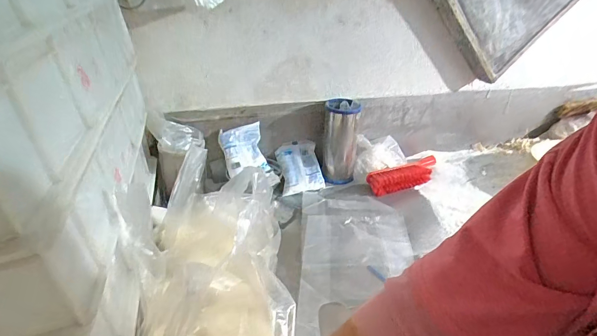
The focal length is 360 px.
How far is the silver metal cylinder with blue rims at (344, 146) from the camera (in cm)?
97.1
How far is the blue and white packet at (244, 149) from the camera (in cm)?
94.0
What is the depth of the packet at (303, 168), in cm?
97.7
